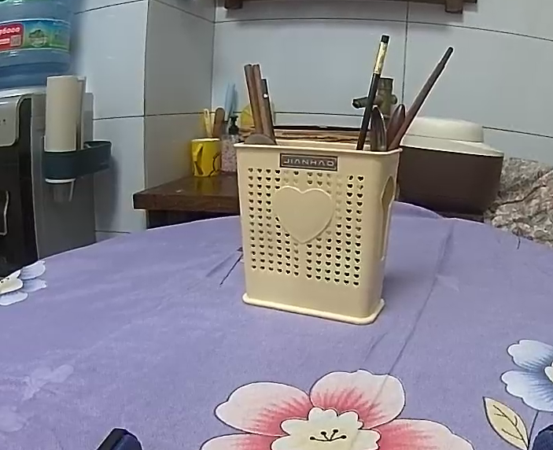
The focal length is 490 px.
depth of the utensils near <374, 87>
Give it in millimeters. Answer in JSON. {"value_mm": 424}
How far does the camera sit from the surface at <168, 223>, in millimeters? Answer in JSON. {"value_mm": 1132}
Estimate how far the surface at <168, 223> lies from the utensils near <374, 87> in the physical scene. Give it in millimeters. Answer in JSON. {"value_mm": 795}
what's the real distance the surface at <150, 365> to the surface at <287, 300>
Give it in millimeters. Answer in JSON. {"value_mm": 153}
